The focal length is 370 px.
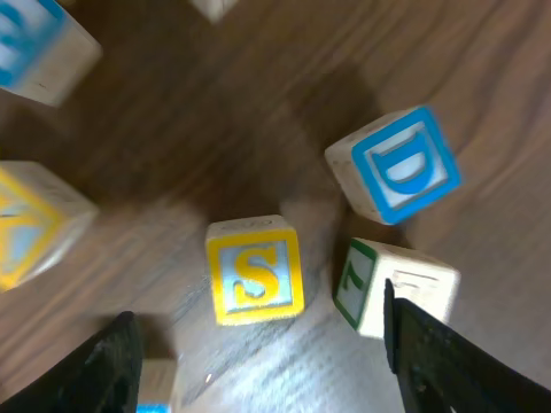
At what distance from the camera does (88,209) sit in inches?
5.31

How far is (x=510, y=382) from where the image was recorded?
62mm

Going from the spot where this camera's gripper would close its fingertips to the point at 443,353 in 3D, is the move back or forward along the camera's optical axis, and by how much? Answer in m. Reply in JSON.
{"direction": "back", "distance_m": 0.024}

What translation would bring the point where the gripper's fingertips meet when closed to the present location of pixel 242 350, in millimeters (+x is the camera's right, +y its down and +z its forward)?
(-9, 26, 62)

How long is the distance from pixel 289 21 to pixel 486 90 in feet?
0.286

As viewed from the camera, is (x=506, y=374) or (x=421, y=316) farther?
(x=421, y=316)

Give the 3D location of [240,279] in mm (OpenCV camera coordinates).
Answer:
(-12, 24, 122)

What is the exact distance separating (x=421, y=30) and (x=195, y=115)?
0.098m

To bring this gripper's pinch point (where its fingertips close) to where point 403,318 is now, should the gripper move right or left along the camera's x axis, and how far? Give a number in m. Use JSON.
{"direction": "right", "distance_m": 0.035}

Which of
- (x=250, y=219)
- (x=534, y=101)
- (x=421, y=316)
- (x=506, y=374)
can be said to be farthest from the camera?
(x=534, y=101)

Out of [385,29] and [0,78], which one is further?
[385,29]

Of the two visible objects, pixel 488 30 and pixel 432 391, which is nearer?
pixel 432 391

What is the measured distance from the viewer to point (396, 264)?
12.9cm

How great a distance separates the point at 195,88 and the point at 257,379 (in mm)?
123

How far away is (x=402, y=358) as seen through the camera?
0.088m

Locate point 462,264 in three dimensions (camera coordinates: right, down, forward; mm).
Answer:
(81, 25, 167)

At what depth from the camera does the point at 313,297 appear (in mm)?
158

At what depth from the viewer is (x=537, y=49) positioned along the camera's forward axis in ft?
0.530

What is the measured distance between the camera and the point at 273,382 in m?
0.160

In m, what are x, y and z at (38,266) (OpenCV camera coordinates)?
(-0.079, 0.020, 0.119)

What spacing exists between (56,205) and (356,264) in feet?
0.349

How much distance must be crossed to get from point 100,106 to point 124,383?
4.01 inches

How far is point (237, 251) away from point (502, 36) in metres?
0.142

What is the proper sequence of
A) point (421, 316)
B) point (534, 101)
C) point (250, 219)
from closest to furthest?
point (421, 316) < point (250, 219) < point (534, 101)

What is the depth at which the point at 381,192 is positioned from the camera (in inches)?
4.92

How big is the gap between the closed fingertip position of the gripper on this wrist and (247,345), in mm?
67

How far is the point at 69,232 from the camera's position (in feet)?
0.408
